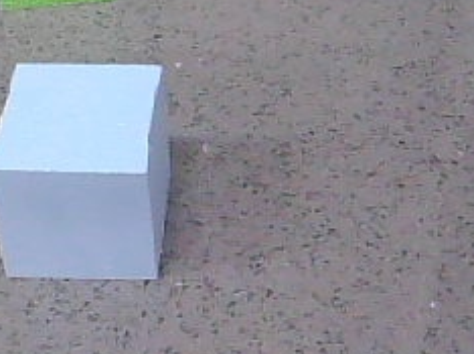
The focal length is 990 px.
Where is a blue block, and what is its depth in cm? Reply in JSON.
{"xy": [77, 162], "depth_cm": 35.5}
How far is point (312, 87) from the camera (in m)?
0.477
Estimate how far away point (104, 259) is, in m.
0.383
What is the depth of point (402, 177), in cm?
42.9
